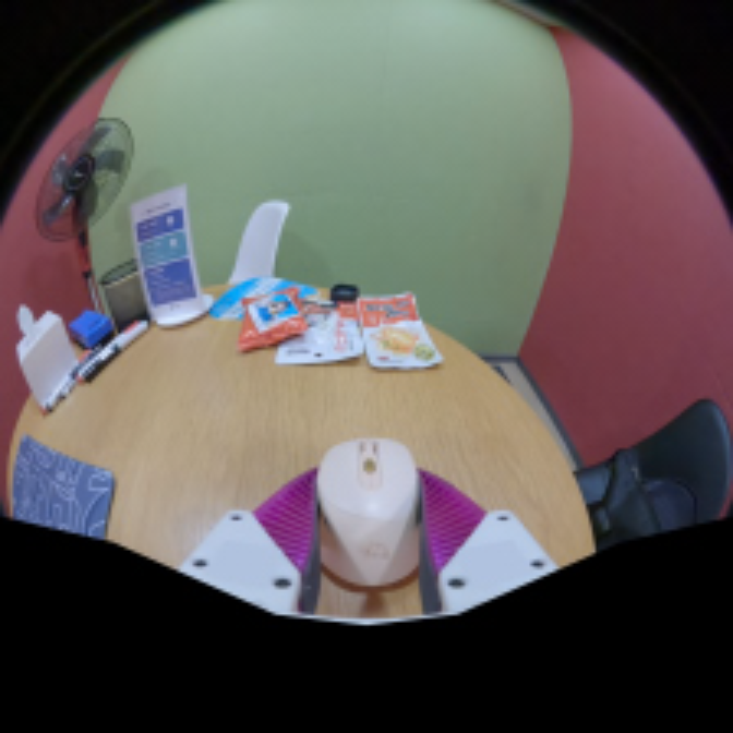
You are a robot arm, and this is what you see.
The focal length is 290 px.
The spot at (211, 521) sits 0.163 meters from the camera.
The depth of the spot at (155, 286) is 0.321 meters.
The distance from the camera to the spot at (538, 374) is 1.352 meters.
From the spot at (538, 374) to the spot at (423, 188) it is 1.099 meters.
